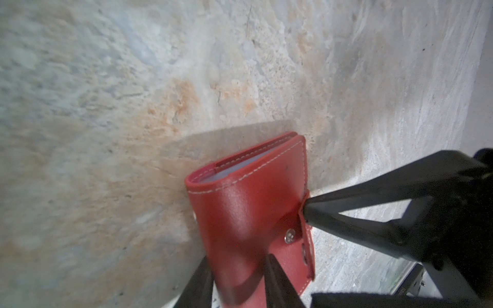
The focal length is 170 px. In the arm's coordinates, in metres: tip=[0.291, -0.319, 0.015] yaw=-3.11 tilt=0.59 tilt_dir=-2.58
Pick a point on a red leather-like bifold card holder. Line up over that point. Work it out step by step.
Red leather-like bifold card holder: at (248, 207)
Where the gripper would land: (236, 262)
Offset right in the image ≈ 0.002 m
Offset up in the image ≈ 0.032 m
Image right, in the arm's axes = (cos(yaw), sin(yaw)) = (cos(-3.11), sin(-3.11)) = (-1.000, -0.032)
Image up, in the arm's axes = (-sin(yaw), cos(yaw)) = (0.032, -1.000)
Move = offset right × image right + offset up × image up = 0.002 × (-1.000, -0.032) + 0.032 × (0.032, -1.000) = (-0.001, -0.032) m
New position = tip + move = (0.291, -0.319) + (-0.001, -0.032) = (0.290, -0.351) m
Length of the move = √((-0.001)² + (-0.032)²) = 0.032 m
Lined up before the move (within 0.02 m)? 0.032 ≥ 0.02, so no
